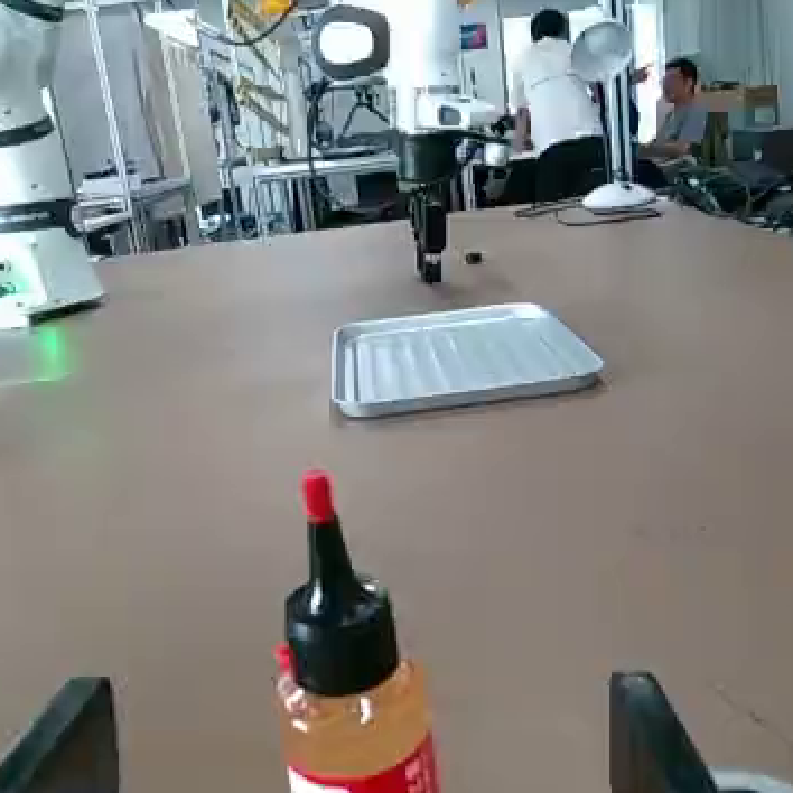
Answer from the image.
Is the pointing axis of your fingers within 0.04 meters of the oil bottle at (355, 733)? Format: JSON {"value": true}
